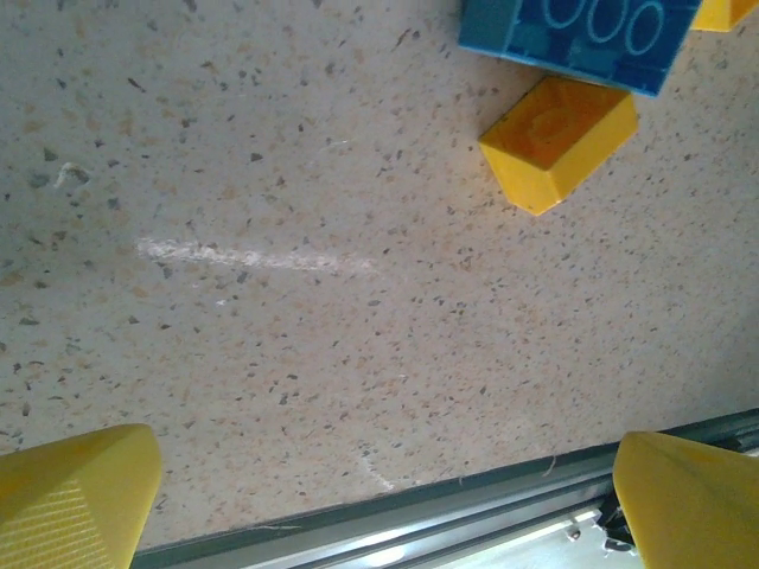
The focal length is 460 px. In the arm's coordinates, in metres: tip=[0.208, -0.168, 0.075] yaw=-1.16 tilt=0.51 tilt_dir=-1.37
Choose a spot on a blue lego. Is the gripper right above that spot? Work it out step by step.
Blue lego: at (581, 34)
Spot straight below the gripper: (284, 292)
Error right in the picture ≈ 0.082 m
Error up in the picture ≈ 0.068 m
Picture right, in the arm's axes = (cos(yaw), sin(yaw)) = (cos(-1.16), sin(-1.16)) = (0.399, -0.917)
Picture up, in the arm's axes = (-sin(yaw), cos(yaw)) = (0.917, 0.399)
Move = error right * picture right + error up * picture up = 0.082 * (0.399, -0.917) + 0.068 * (0.917, 0.399) = (0.095, -0.048) m
New position = tip + move = (0.208, -0.168) + (0.095, -0.048) = (0.303, -0.216) m
Distance to move = sqrt(0.095^2 + (-0.048)^2) = 0.106 m
Lined up (within 0.02 m)? 0.106 >= 0.02, so no
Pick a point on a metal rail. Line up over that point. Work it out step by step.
Metal rail: at (474, 522)
Spot straight below the gripper: (284, 292)
Error right in the picture ≈ 0.100 m
Error up in the picture ≈ -0.211 m
Picture right, in the arm's axes = (cos(yaw), sin(yaw)) = (cos(-1.16), sin(-1.16)) = (0.399, -0.917)
Picture up, in the arm's axes = (-sin(yaw), cos(yaw)) = (0.917, 0.399)
Move = error right * picture right + error up * picture up = 0.100 * (0.399, -0.917) + (-0.211) * (0.917, 0.399) = (-0.154, -0.176) m
New position = tip + move = (0.208, -0.168) + (-0.154, -0.176) = (0.054, -0.344) m
Distance to move = sqrt((-0.154)^2 + (-0.176)^2) = 0.234 m
Lined up to begin with (within 0.02 m)? 0.234 >= 0.02, so no
